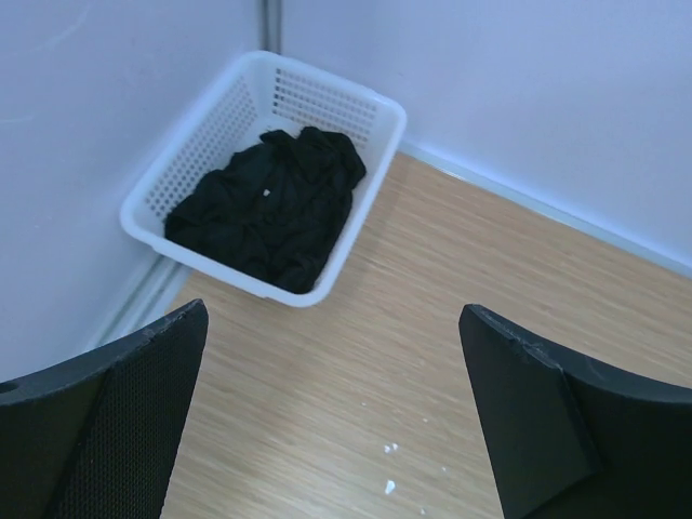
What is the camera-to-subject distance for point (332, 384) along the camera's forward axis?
1.765 ft

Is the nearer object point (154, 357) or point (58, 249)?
point (154, 357)

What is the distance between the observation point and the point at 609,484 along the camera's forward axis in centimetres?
7.2

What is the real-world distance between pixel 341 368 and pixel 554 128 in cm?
44.4

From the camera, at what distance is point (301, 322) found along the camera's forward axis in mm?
566

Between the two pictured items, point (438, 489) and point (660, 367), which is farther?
point (660, 367)

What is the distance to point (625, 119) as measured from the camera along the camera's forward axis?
0.540 meters

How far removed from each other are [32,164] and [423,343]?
0.476 m

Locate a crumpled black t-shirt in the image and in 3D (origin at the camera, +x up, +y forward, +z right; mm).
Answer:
(271, 207), at (77, 601, -106)

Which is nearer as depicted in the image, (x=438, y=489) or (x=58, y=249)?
(x=58, y=249)

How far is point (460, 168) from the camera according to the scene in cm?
71.1

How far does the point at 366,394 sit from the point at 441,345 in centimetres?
12.5

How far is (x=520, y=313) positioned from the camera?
62.0 centimetres

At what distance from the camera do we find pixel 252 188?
608 mm

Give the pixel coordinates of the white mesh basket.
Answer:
[373, 178]

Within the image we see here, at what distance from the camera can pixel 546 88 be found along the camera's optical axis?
1.797 ft

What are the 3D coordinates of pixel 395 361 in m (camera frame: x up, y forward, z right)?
(-0.132, 0.562, 0.064)

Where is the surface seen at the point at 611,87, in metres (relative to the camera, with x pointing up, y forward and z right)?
(0.214, 0.514, 0.324)

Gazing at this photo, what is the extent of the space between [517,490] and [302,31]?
0.665 metres
